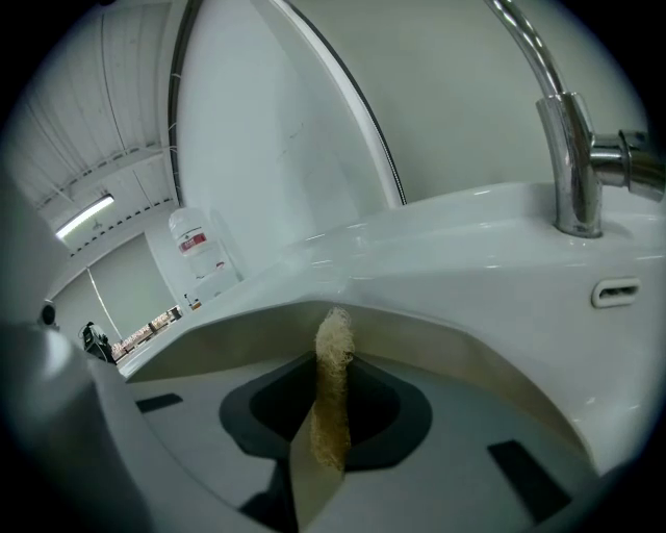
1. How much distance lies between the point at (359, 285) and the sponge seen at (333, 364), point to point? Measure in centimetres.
7.3 cm
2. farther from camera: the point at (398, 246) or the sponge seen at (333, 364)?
The point at (398, 246)
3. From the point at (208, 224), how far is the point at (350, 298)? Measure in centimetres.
114.3 cm
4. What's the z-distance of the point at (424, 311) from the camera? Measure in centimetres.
10.6 cm
